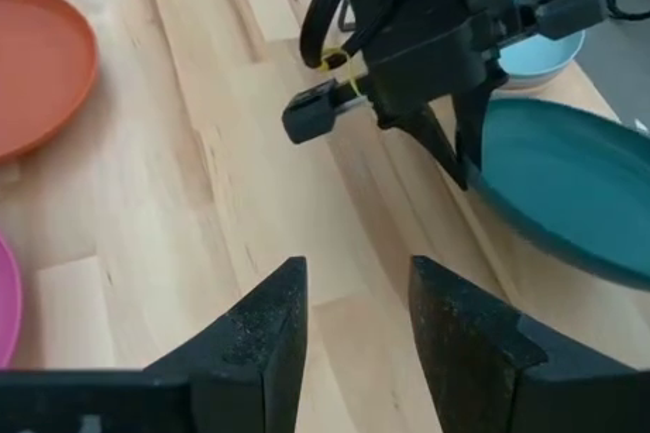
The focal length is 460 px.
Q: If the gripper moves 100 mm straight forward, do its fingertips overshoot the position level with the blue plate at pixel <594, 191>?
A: no
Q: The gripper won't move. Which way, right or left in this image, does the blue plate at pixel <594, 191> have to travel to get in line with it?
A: left
